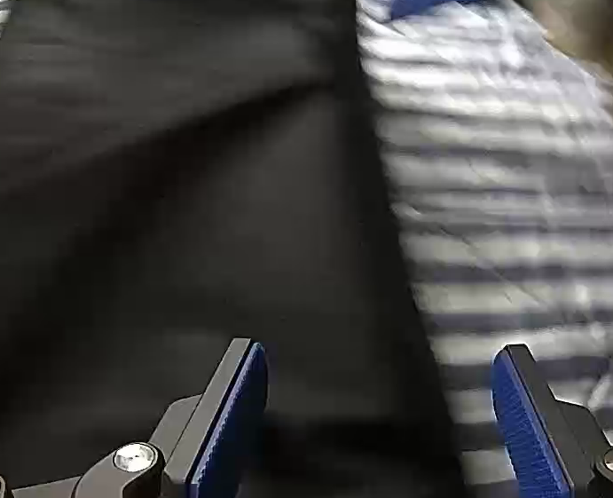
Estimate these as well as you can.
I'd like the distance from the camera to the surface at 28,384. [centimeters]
14.5 cm.
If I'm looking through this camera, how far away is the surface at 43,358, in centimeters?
Depth: 14.8 cm.
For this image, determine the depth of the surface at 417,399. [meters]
0.158 m from the camera.
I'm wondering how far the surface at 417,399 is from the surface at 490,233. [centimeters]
Somewhere around 7.9 cm.
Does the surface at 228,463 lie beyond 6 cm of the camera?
Yes
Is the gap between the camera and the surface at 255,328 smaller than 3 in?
No
